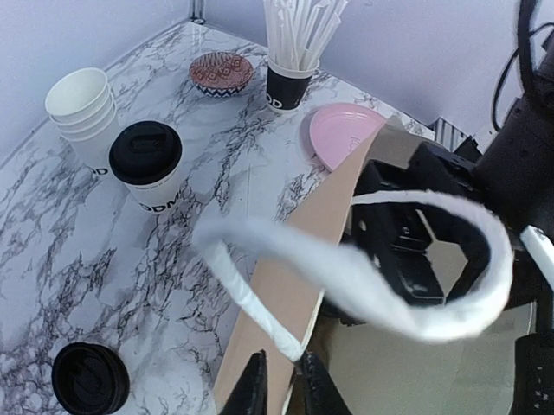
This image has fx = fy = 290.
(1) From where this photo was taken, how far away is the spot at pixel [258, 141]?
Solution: 48.4 cm
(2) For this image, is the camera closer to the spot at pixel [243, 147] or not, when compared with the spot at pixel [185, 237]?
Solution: no
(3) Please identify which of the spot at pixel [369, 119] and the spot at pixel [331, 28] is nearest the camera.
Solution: the spot at pixel [331, 28]
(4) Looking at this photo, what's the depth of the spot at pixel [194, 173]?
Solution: 43.4 cm
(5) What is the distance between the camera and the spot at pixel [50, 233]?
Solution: 34.4 cm
